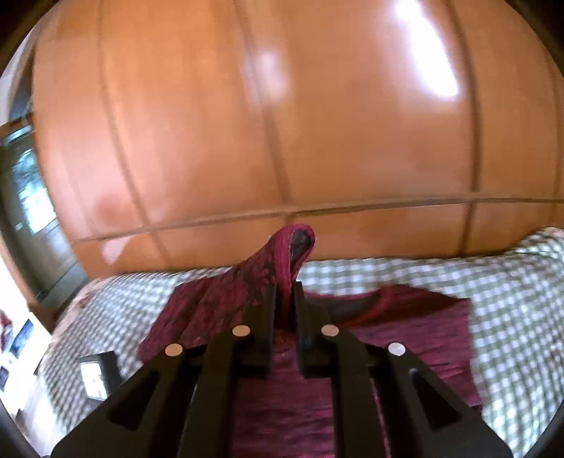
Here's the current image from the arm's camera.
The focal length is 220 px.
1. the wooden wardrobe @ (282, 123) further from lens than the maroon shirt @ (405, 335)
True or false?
true
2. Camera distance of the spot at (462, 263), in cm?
Looks like 30.2 centimetres.
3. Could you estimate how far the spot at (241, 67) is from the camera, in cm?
Depth: 25.0 centimetres.
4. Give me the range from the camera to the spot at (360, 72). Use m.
Approximately 0.228 metres.
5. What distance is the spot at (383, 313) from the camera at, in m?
The spot at (383, 313) sits about 0.272 metres away.
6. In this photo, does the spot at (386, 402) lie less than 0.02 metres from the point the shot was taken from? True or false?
false
